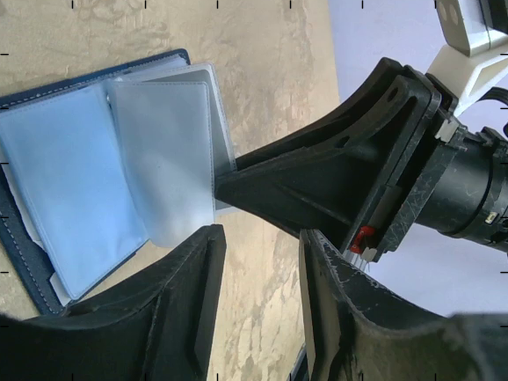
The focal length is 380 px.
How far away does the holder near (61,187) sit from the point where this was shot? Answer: 17.7 centimetres.
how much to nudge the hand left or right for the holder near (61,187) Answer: Left by 9.5 centimetres.
